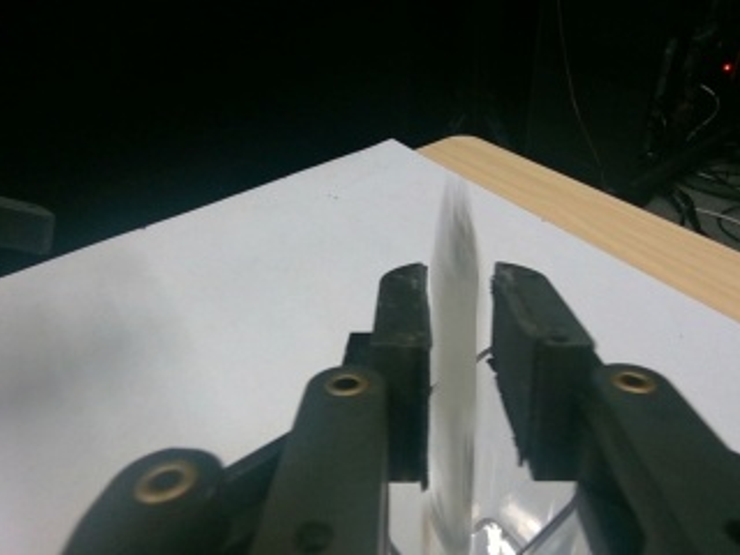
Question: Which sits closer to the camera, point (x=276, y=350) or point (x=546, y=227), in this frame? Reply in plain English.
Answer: Looking at point (x=276, y=350) and point (x=546, y=227), what sits nearer the lens is point (x=276, y=350).

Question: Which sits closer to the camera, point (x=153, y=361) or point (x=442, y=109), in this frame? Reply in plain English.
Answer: Looking at point (x=153, y=361) and point (x=442, y=109), what sits nearer the lens is point (x=153, y=361).

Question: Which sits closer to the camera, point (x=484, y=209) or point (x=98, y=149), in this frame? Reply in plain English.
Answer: Looking at point (x=484, y=209) and point (x=98, y=149), what sits nearer the lens is point (x=484, y=209).

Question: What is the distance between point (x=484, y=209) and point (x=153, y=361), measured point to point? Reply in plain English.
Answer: Going straight from point (x=484, y=209) to point (x=153, y=361) covers 25.2 centimeters.

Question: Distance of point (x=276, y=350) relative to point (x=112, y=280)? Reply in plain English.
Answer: Taking depth into account, point (x=112, y=280) and point (x=276, y=350) are 15.1 centimeters apart.

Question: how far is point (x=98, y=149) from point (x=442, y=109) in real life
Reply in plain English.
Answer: Between point (x=442, y=109) and point (x=98, y=149), the distance is 101.4 centimeters.

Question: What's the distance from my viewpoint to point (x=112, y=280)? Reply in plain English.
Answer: Relative to the camera, point (x=112, y=280) sits at a depth of 36.8 centimeters.

